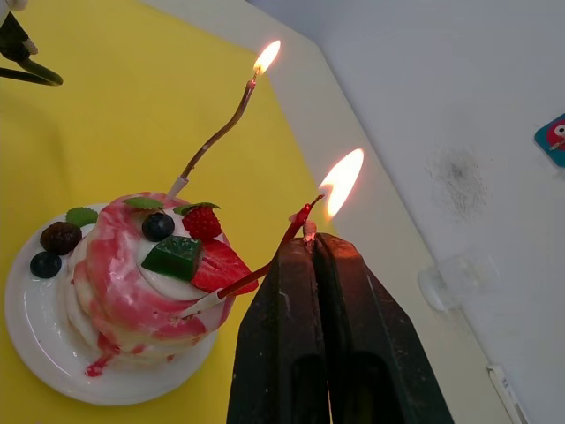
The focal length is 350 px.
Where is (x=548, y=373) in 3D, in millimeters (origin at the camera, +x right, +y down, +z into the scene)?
(407, 246, 522)

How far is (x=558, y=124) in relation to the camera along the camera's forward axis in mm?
523

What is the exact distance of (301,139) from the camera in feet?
1.740

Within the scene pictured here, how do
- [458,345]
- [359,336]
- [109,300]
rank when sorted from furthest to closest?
[458,345] → [109,300] → [359,336]

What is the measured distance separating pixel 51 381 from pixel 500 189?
2.095ft

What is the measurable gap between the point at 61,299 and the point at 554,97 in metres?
0.677

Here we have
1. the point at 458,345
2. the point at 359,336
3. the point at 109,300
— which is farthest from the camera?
the point at 458,345

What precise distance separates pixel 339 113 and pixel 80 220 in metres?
0.591

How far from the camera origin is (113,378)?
177 mm

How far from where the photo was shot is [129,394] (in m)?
0.182

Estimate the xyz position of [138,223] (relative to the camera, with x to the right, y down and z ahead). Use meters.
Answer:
(-0.069, 0.006, 0.168)

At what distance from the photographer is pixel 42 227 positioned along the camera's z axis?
0.646 ft

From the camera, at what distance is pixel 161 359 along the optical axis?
18.8 centimetres

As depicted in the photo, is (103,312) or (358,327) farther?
(103,312)

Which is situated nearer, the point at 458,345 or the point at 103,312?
the point at 103,312

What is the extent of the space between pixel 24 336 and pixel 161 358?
66mm

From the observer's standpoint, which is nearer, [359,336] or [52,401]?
[359,336]

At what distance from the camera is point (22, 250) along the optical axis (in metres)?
0.185

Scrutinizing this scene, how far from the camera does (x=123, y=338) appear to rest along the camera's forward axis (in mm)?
158

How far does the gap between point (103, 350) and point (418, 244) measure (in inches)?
22.78

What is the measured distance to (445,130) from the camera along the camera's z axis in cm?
64.2

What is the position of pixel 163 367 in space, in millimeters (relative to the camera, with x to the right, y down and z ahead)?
(-66, 88, 194)
